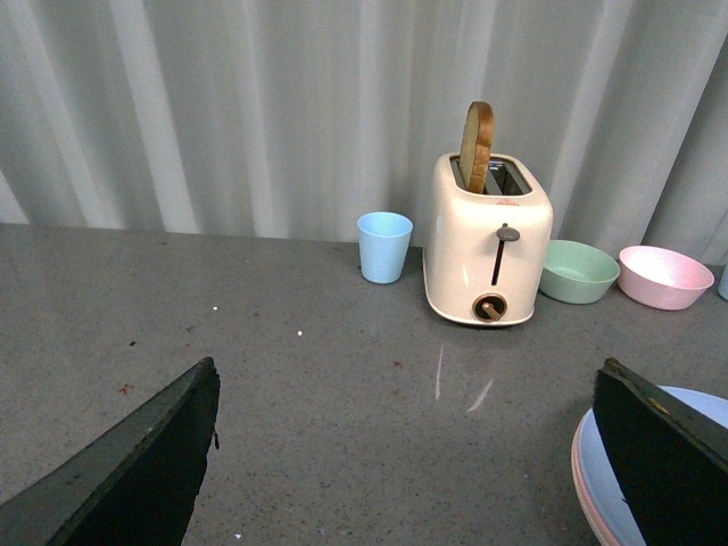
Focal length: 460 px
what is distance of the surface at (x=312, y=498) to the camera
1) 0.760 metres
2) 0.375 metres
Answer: 2) 0.375 metres
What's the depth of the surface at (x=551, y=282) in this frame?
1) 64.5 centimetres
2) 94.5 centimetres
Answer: 1) 64.5 centimetres
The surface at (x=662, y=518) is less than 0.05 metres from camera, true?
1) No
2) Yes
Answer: 1) No
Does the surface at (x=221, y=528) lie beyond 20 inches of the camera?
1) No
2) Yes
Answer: 1) No
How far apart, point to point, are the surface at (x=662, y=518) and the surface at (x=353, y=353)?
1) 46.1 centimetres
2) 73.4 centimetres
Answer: 1) 46.1 centimetres
